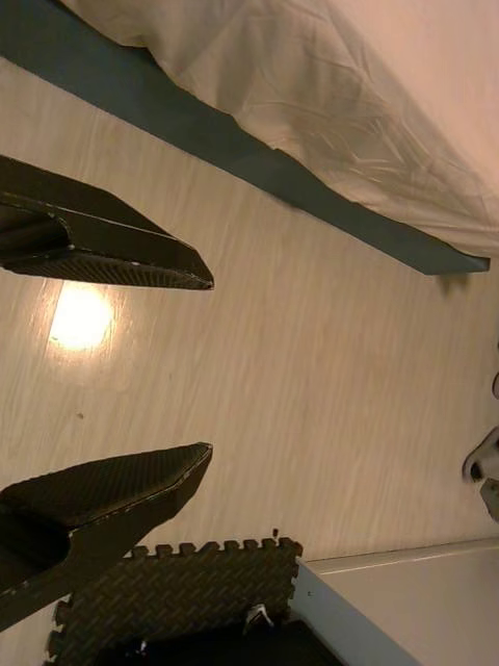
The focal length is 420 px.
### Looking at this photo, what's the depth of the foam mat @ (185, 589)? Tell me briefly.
Relative to the camera, the foam mat @ (185, 589) sits at a depth of 0.863 metres.

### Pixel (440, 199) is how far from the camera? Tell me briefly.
In this image, the depth of pixel (440, 199) is roughly 0.806 metres.

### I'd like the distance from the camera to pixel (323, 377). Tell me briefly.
Pixel (323, 377) sits 1.073 metres from the camera.

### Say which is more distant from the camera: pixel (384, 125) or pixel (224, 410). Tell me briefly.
Of pixel (384, 125) and pixel (224, 410), the one farther from the camera is pixel (224, 410).

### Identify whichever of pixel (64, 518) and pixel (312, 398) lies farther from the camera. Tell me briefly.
Depth comparison of pixel (64, 518) and pixel (312, 398): the farther is pixel (312, 398).

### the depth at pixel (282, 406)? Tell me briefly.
Pixel (282, 406) sits 1.006 metres from the camera.

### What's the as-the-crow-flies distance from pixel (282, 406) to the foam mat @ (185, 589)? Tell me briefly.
Straight-line distance, pixel (282, 406) to the foam mat @ (185, 589): 0.433 metres.

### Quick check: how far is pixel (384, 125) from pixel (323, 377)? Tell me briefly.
The 3D distance between pixel (384, 125) and pixel (323, 377) comes to 0.609 metres.

